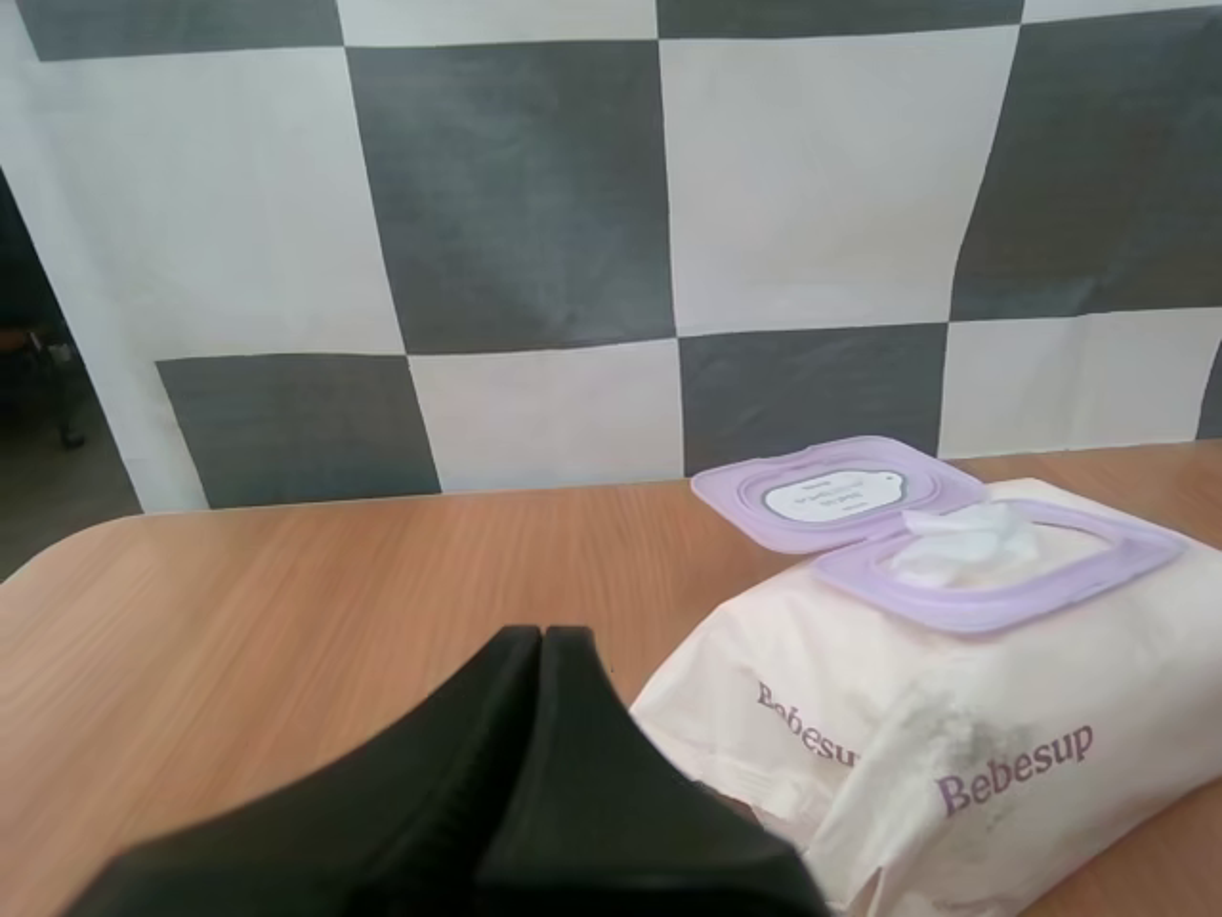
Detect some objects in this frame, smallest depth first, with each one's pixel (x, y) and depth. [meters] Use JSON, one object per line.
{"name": "white wet wipes pack", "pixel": [915, 770], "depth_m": 0.183}
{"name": "black and white checkered board", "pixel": [291, 249], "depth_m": 0.397}

